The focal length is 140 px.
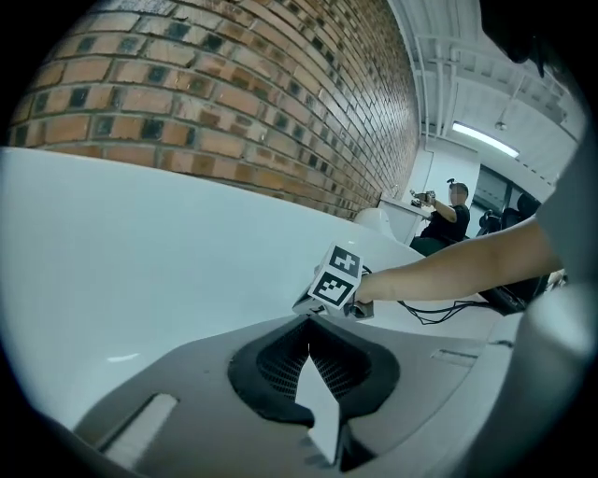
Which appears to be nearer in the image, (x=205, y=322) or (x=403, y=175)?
(x=205, y=322)

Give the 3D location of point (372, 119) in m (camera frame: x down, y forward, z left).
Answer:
(-0.701, 0.625, -0.417)

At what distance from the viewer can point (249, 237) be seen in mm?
365

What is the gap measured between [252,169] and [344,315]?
1.349 ft

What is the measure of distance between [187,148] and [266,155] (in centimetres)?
20.7

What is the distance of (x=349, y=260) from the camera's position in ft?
0.742

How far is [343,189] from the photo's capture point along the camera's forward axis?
72.9 cm

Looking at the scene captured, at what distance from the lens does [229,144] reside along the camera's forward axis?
281mm

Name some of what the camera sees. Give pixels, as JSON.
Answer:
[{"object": "seated person", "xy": [451, 214]}, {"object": "red brick wall", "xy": [234, 94]}]

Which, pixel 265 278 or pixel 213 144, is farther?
pixel 265 278

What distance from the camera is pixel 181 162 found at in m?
0.230

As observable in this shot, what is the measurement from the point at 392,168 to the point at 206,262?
1714 millimetres

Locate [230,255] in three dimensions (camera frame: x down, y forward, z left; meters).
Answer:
(0.040, 0.340, 0.181)

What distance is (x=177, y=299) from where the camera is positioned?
0.841ft

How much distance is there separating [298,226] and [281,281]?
203mm

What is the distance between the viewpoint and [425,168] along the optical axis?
2164 mm

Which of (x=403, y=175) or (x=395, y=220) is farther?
(x=403, y=175)

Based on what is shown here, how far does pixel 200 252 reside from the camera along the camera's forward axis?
0.282m
